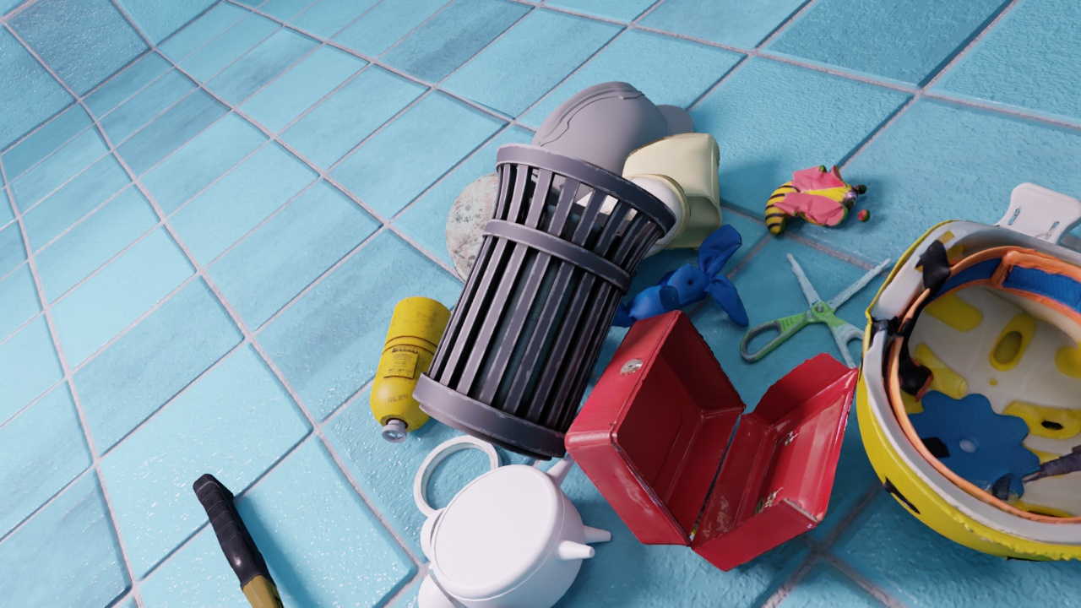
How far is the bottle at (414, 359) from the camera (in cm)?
84.6
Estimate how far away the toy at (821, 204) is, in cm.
80.4
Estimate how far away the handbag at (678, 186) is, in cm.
85.8
